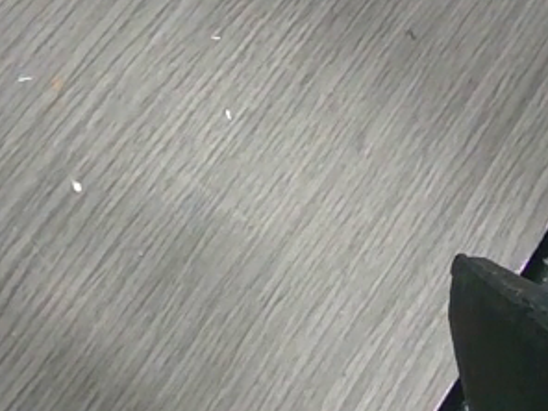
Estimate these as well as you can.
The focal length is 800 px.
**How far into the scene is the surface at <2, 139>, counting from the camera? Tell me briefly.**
The camera is 8 in from the surface at <2, 139>.

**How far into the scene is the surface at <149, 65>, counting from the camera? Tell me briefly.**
The camera is 9 in from the surface at <149, 65>.

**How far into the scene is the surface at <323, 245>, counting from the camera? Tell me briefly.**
The camera is 10 in from the surface at <323, 245>.

